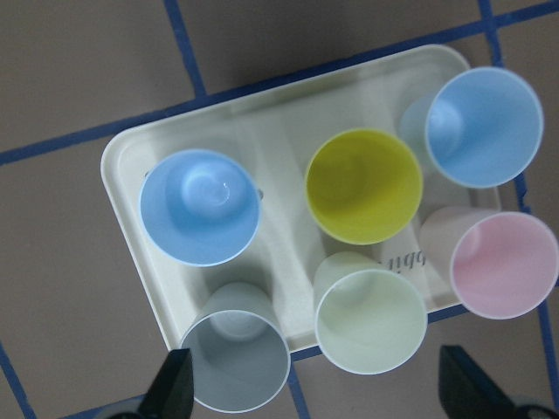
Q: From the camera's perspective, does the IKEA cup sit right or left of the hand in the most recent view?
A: right
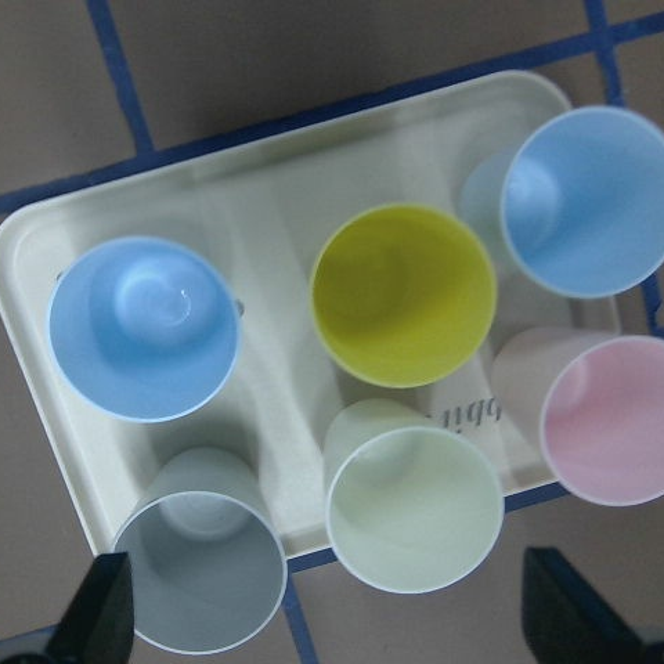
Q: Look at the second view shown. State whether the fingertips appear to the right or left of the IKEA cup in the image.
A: left
